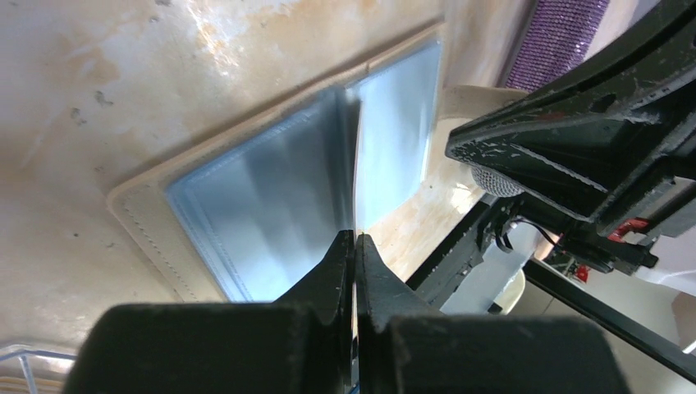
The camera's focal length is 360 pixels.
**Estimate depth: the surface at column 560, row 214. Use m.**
about 0.415 m

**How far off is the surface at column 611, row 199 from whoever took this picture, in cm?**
about 15.6 cm

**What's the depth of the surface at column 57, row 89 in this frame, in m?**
about 0.080 m

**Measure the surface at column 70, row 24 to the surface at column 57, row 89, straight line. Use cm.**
about 1.5 cm

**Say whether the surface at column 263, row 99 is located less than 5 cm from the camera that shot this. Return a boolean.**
false

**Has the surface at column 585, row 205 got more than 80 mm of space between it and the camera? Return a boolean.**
true

